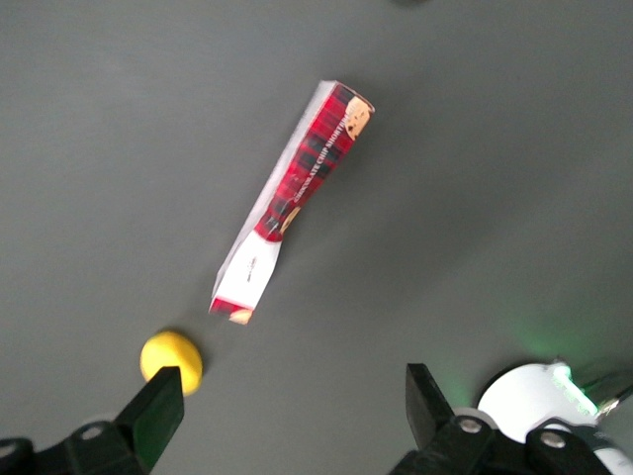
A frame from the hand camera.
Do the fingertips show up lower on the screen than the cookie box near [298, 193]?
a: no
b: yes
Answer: b
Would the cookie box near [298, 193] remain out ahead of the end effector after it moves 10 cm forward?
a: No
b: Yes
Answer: b
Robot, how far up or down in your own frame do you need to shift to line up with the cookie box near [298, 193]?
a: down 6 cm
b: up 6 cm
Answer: b
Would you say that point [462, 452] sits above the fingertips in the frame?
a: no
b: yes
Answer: a
